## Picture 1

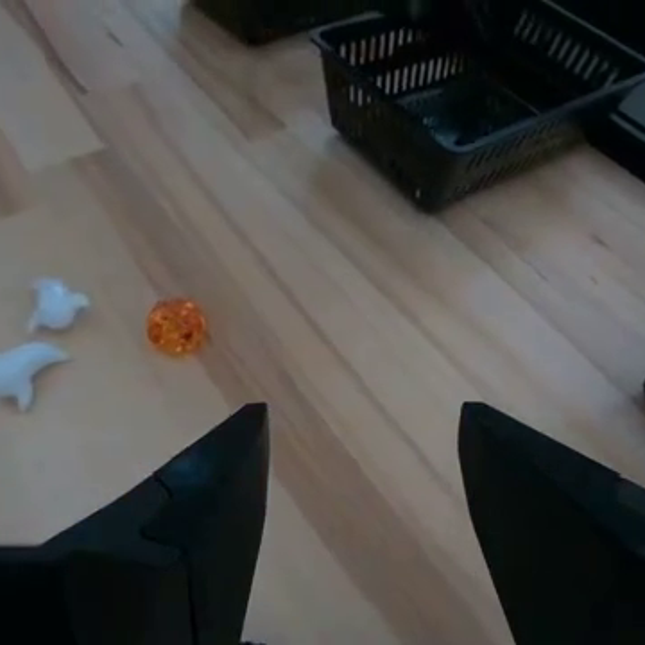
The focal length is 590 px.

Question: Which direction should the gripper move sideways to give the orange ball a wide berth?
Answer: Right.

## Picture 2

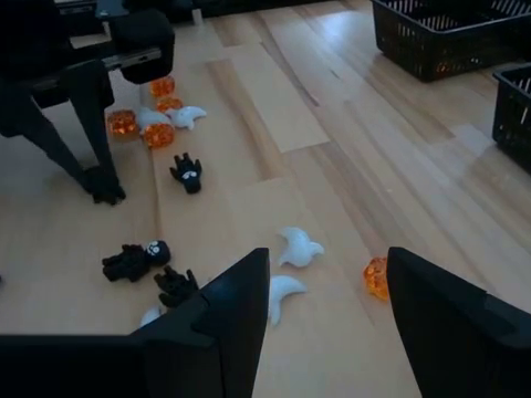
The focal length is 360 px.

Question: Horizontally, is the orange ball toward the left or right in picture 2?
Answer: Right.

